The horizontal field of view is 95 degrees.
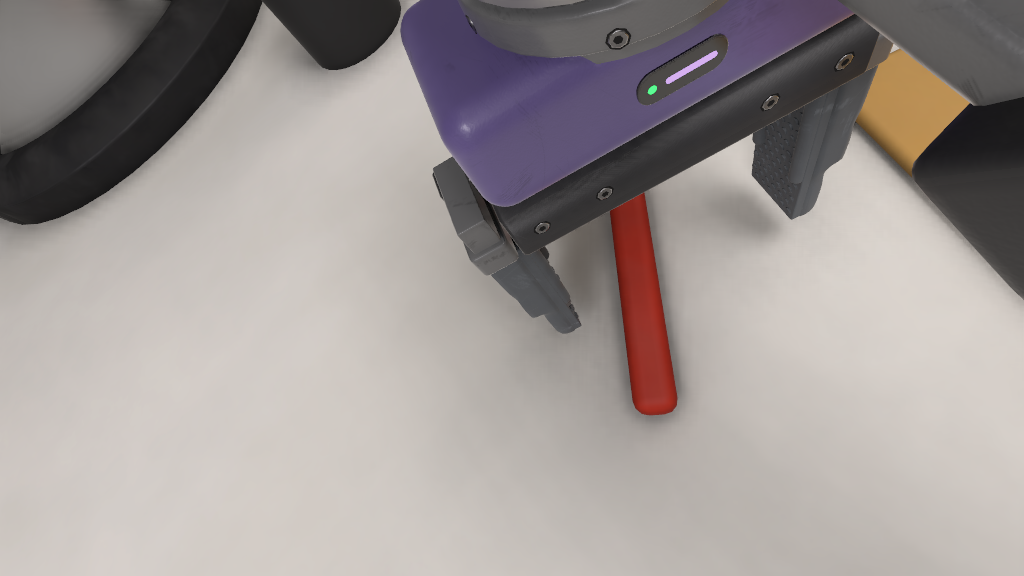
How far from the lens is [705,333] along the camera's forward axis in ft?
0.673

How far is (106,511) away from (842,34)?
1.394 feet

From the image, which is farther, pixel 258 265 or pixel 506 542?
pixel 258 265

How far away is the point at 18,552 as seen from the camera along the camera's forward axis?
0.308m

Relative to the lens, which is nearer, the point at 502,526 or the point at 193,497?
the point at 502,526

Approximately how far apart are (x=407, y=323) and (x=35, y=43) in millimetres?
437

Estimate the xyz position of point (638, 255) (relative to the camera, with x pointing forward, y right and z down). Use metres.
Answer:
(0.216, 0.058, -0.015)

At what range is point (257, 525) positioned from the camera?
25.0 cm

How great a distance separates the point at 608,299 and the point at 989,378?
13.9cm

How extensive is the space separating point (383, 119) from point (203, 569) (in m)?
0.300

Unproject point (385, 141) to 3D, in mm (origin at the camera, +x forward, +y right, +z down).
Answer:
(337, -91, -105)

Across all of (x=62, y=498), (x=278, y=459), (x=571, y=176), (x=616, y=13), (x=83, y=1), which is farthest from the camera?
(x=83, y=1)

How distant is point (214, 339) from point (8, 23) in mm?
334

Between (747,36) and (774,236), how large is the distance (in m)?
0.142

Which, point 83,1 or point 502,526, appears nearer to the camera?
point 502,526

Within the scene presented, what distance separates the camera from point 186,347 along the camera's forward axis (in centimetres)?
32.8

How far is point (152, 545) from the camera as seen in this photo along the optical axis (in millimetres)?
270

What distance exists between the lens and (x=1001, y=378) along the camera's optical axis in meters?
0.163

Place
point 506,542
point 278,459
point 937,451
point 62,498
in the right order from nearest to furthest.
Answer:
point 937,451, point 506,542, point 278,459, point 62,498

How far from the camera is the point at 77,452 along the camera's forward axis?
32.6 cm

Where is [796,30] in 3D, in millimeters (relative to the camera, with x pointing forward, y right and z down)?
(94, 57, -52)

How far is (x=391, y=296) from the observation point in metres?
0.278

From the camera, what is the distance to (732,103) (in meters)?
0.106
